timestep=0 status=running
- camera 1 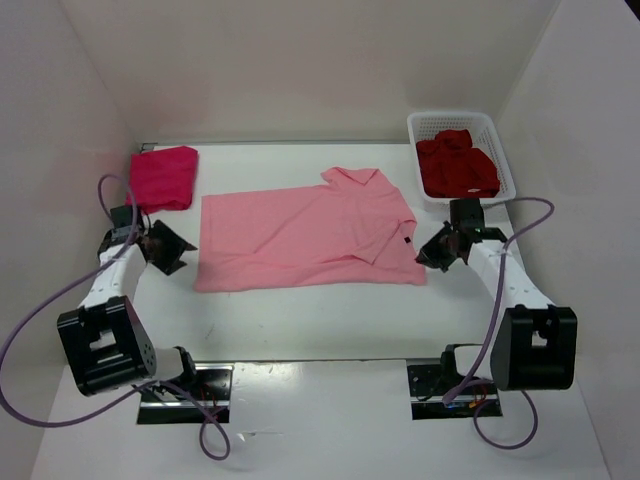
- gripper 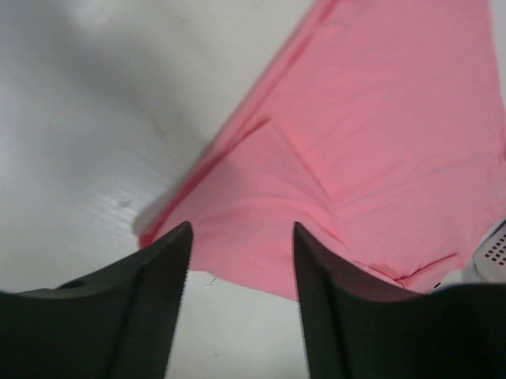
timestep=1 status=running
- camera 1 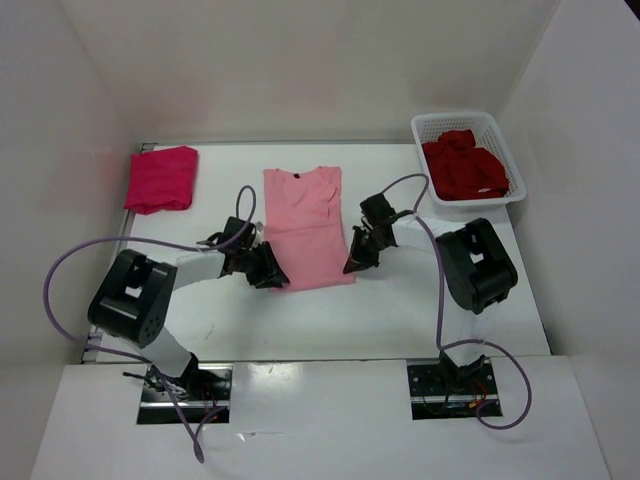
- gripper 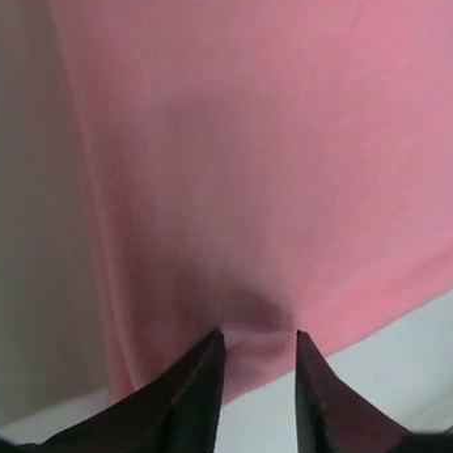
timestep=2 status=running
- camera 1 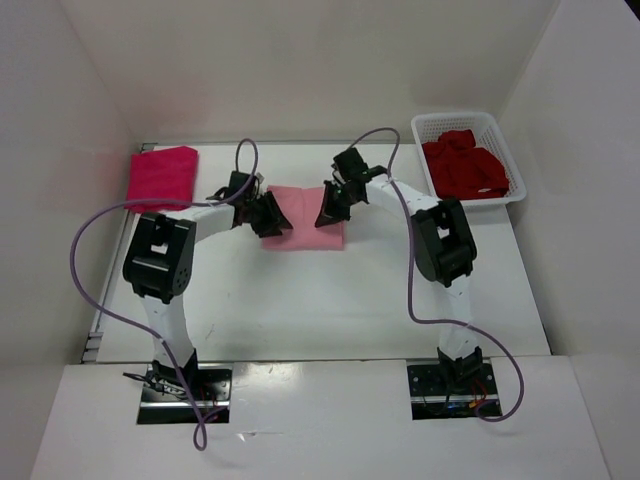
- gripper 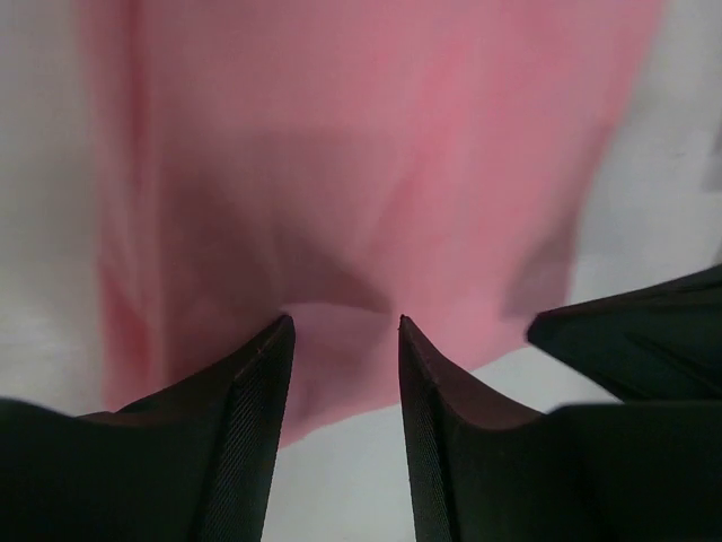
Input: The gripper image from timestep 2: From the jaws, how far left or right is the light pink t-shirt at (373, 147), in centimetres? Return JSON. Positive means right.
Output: {"right_cm": 1.0}
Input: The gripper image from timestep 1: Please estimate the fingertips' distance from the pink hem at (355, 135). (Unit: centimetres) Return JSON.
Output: {"value_cm": 6.3}
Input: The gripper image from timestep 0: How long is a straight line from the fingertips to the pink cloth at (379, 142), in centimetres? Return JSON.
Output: {"value_cm": 19.5}
